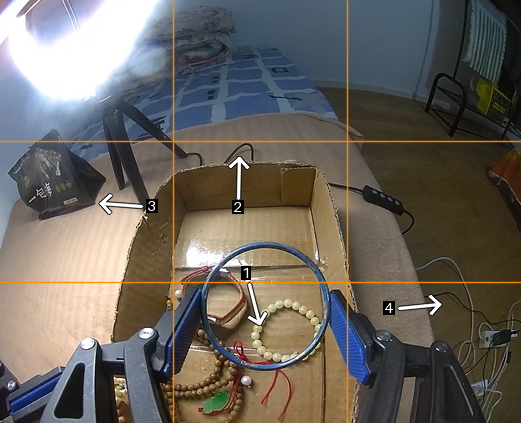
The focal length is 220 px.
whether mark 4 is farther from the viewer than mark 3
yes

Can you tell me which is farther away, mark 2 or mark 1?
mark 2

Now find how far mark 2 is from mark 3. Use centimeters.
25.7cm

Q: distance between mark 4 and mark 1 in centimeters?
59.7cm

